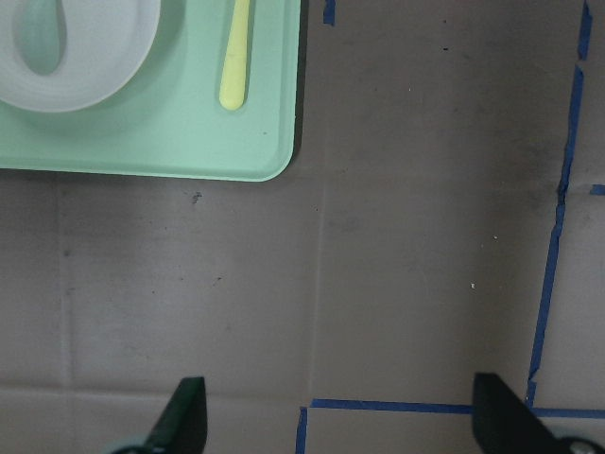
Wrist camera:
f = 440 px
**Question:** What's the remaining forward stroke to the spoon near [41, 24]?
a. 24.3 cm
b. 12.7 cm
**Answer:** a

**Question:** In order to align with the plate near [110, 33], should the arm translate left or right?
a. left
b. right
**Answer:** a

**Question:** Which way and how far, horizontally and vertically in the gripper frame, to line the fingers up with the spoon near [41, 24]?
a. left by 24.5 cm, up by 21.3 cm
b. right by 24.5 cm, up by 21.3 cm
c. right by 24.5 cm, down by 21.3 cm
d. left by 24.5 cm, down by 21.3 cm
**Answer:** a

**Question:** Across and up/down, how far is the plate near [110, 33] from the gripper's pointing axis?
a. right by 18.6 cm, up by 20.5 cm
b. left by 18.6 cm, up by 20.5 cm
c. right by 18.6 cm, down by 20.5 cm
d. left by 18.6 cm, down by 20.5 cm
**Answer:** b

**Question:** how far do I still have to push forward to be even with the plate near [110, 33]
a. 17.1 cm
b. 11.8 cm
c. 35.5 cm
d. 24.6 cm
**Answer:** d

